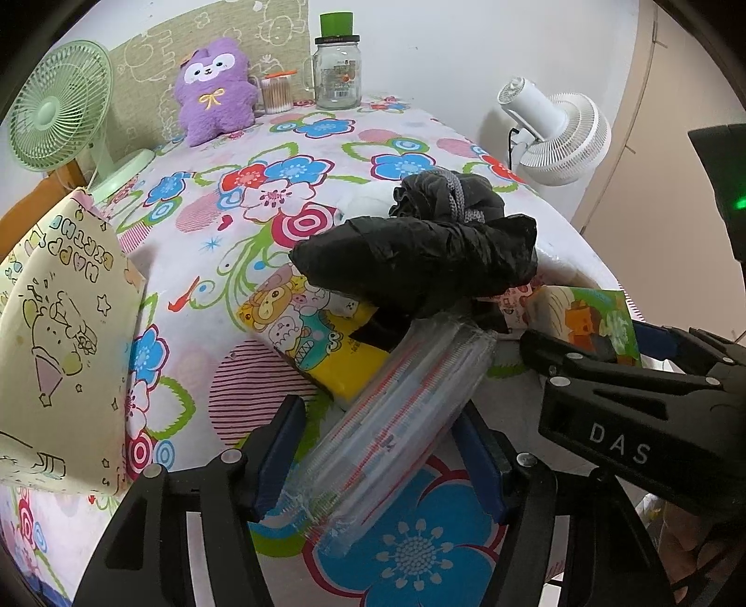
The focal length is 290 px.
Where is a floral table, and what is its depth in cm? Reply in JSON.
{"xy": [299, 136], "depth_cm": 30.3}
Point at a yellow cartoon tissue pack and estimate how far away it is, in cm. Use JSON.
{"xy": [303, 327], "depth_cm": 12.0}
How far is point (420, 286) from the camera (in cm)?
10.5
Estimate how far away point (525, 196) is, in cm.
23.4
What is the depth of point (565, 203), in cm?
91.2
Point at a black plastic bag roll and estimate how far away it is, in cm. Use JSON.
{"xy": [415, 262], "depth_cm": 9.9}
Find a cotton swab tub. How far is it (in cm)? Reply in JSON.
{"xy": [278, 94], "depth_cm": 36.0}
